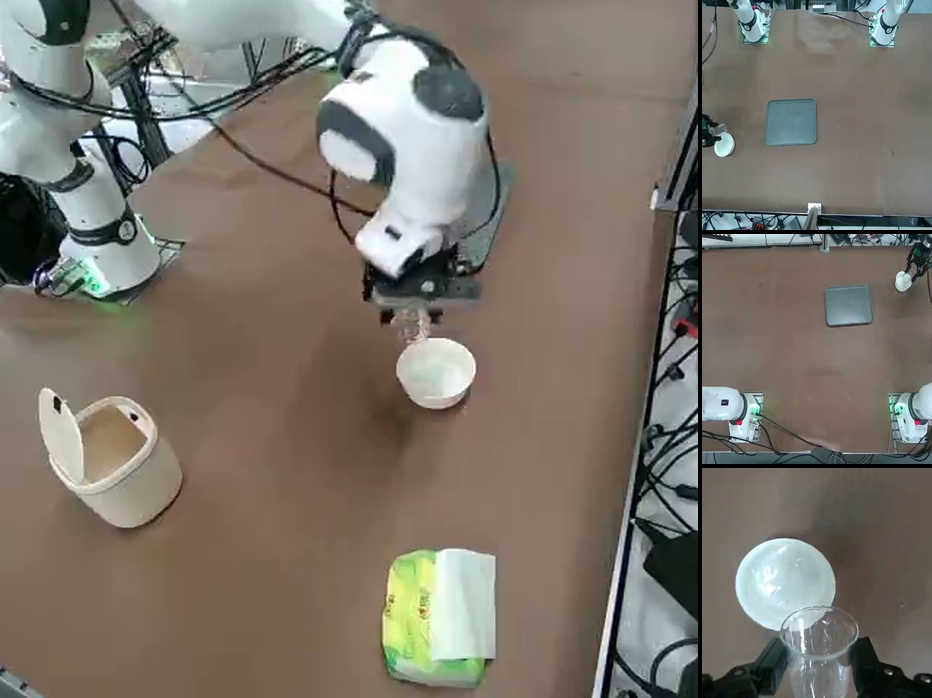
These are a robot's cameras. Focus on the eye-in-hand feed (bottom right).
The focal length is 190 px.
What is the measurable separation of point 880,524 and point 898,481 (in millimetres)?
61

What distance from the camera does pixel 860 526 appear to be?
0.26m

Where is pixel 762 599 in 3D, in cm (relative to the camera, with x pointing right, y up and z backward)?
(-6.9, -2.1, -24.4)

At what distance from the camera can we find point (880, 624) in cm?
30.3

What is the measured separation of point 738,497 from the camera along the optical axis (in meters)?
0.24

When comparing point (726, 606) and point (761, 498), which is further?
point (726, 606)

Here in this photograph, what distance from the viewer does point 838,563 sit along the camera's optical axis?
270mm

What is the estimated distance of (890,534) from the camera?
264 mm

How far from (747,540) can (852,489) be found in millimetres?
154

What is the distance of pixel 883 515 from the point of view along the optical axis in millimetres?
256

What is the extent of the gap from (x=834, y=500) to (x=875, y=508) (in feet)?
0.19

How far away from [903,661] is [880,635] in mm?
77

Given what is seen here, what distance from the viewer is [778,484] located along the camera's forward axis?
0.24 m

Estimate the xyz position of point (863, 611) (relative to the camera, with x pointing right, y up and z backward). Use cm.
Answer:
(7.6, -4.6, -29.4)

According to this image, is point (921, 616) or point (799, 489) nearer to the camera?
point (799, 489)

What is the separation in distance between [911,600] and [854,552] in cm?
13.0

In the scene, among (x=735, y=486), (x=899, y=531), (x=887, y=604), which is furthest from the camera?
(x=887, y=604)

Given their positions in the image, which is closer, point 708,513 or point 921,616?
point 708,513

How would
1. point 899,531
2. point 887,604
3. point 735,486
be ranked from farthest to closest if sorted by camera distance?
point 887,604, point 899,531, point 735,486

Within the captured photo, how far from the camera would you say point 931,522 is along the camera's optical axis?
26.3 centimetres

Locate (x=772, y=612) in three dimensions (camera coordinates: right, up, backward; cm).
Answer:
(-5.8, -3.8, -24.6)

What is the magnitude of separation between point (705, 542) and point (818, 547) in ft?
0.48

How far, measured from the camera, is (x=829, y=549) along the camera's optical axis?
0.26 meters
